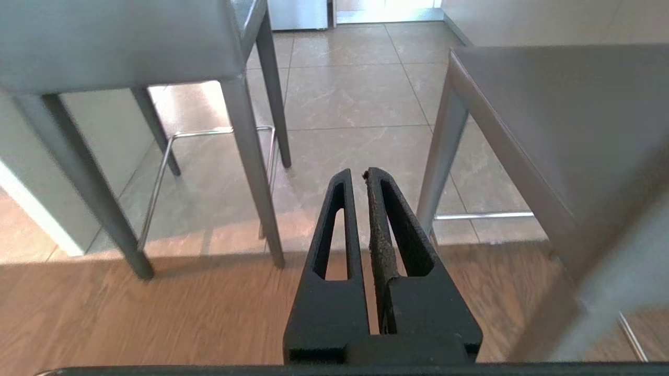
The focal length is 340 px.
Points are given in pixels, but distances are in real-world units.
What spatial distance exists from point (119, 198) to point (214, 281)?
495 millimetres

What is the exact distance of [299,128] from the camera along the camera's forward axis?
4.440 feet

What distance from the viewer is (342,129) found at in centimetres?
134.1

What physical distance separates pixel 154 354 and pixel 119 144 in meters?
0.698

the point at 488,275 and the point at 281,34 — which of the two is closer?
the point at 488,275

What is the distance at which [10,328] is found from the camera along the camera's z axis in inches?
30.34

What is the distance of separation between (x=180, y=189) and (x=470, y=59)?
957 millimetres

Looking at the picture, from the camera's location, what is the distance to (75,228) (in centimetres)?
87.9

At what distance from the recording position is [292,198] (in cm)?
106.6

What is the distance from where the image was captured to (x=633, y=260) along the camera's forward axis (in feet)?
0.691

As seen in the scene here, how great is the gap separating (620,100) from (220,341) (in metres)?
0.823

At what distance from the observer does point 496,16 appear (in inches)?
57.30

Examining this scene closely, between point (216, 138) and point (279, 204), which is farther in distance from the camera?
point (216, 138)

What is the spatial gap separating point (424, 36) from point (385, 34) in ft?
0.781

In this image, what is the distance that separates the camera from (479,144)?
1251 mm

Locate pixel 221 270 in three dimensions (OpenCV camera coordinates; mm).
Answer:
(-304, 212, 879)

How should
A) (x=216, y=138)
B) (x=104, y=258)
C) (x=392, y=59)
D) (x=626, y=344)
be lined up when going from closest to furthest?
(x=626, y=344) → (x=104, y=258) → (x=216, y=138) → (x=392, y=59)

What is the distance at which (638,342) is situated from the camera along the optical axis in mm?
728

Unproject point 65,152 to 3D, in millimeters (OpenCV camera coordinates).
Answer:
(-477, -66, 580)

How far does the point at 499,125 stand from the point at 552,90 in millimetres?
112

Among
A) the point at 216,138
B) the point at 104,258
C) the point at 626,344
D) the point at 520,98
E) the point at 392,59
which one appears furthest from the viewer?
the point at 392,59

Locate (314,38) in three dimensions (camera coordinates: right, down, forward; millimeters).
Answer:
(-140, -932, 2067)

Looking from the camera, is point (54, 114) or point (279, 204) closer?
point (54, 114)
